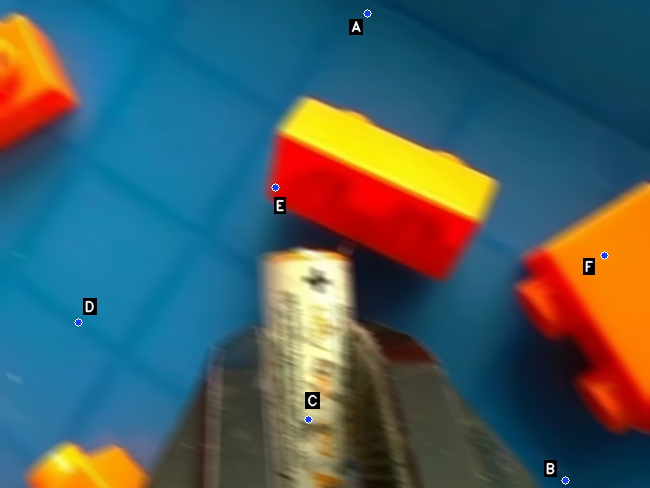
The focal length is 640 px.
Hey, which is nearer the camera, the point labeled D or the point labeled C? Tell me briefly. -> The point labeled C is closest.
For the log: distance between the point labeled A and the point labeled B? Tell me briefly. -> It's about 8.6 cm.
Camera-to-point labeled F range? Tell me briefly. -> The point labeled F sits about 9.3 cm away.
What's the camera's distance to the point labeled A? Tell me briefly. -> Roughly 11.7 cm from the viewpoint.
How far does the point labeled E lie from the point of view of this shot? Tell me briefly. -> About 10.4 cm.
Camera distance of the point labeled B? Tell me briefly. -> Estimated at 10.5 cm.
